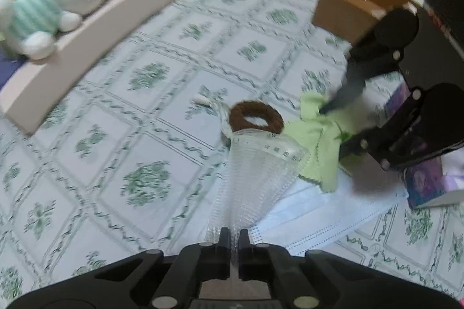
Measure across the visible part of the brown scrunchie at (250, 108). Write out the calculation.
True size ≈ 5.0 cm
Edge pixels: (229, 115), (282, 118)
Size in pixels = sqrt((282 - 229)^2 + (118 - 115)^2) = 53 px
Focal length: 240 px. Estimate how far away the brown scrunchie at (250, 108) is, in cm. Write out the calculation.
Depth = focal length * true size / size in pixels = 240 * 5.0 / 53 = 22.6 cm
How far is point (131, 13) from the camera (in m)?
0.258
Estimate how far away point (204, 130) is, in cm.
22.6
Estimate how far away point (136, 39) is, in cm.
27.3
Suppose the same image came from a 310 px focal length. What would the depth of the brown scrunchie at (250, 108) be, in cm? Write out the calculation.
Depth = focal length * true size / size in pixels = 310 * 5.0 / 53 = 29.2 cm
